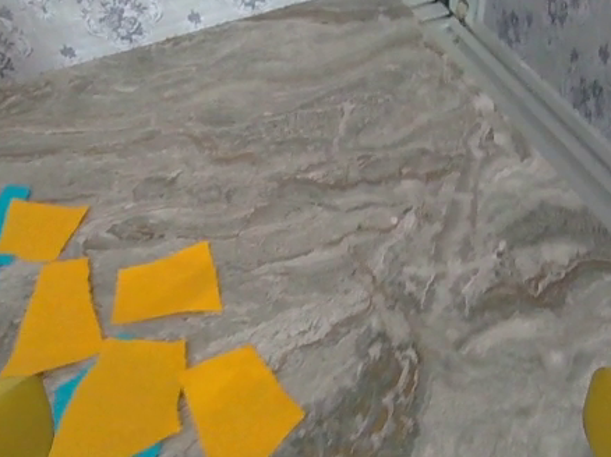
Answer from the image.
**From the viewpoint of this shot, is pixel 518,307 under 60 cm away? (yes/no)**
Yes

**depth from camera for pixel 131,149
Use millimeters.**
Approximately 402 mm

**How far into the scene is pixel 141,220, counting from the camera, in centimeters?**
Approximately 35.6 cm

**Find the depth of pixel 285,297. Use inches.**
Approximately 12.1 in

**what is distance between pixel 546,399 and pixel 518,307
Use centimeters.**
Approximately 4.8 cm

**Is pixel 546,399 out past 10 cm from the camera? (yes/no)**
Yes

